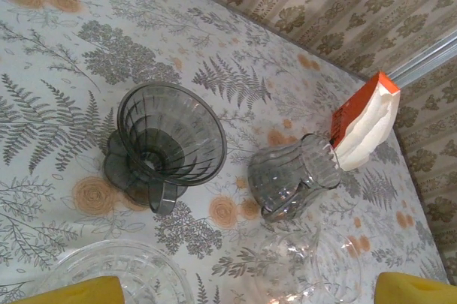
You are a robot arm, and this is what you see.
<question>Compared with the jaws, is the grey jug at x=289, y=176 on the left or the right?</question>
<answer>Right</answer>
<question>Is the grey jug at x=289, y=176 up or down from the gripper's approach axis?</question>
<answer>Down</answer>
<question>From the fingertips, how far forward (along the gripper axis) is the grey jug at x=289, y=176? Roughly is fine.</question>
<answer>25 cm</answer>
